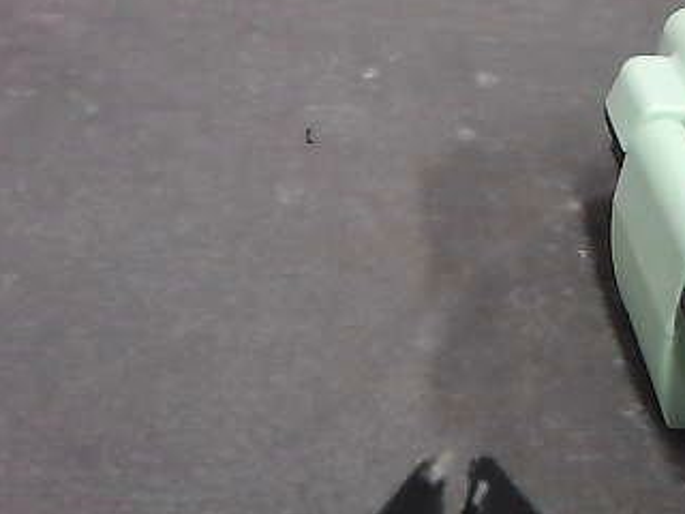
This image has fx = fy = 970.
delta depth the surface at (287, 204) vs the surface at (600, 360), in mm? Tell me briefly.

My estimate is 81 millimeters.

How much is the distance from the surface at (600, 360) to the surface at (52, 95), in mm? Tell me briefly.

297 millimeters

How far back from the lens is the surface at (52, 95), in mm? Tell me briefly.

About 484 millimeters.

Distance, the surface at (497, 153) to the surface at (551, 172), in mm? Tell me briefly.

29 millimeters

In this picture, how far from the camera is the surface at (551, 172), in mm? Tell me briefly.

Close to 438 millimeters.

How do the surface at (123, 63) and the surface at (375, 427) compare, which is closer to the camera? Tell me briefly.

The surface at (375, 427) is the nearer one.

